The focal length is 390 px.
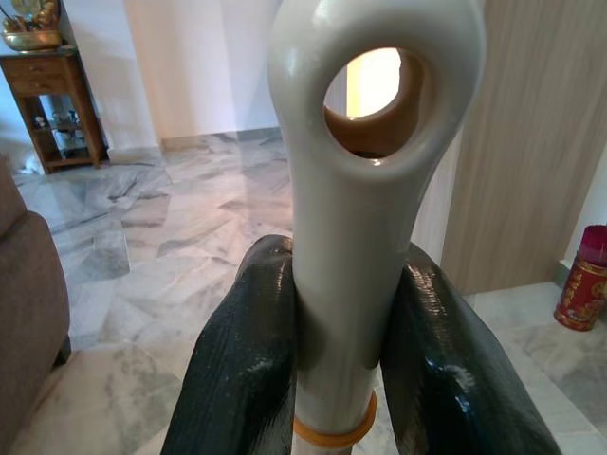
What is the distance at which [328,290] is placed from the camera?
67mm

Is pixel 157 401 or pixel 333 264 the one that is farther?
pixel 157 401

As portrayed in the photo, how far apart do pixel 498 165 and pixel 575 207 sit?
342 millimetres

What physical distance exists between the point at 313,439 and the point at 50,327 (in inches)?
41.03

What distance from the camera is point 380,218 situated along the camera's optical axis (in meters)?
0.060

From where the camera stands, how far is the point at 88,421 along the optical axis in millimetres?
907

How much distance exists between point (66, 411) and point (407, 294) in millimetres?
1136

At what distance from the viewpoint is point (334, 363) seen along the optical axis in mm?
79

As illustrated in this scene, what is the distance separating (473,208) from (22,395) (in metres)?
1.166

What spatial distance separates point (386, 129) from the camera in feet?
0.210

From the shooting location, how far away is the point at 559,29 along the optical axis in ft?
2.871

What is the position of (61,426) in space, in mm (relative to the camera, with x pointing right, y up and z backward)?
(-580, -467, -898)

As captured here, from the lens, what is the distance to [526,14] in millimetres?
846

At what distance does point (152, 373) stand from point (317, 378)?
3.577ft

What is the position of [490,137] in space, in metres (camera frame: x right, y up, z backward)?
(0.457, 0.223, -0.975)

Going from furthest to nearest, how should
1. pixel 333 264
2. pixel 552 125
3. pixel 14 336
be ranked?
pixel 552 125, pixel 14 336, pixel 333 264

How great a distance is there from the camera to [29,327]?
32.94 inches

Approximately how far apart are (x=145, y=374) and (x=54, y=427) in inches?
8.45

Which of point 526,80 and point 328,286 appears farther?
point 526,80

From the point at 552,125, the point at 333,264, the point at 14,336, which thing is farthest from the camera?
the point at 552,125

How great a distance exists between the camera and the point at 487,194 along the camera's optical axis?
1.066 meters

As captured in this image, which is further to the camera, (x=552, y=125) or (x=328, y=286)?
(x=552, y=125)

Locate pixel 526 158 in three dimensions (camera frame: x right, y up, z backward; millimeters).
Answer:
(579, 180, -1030)
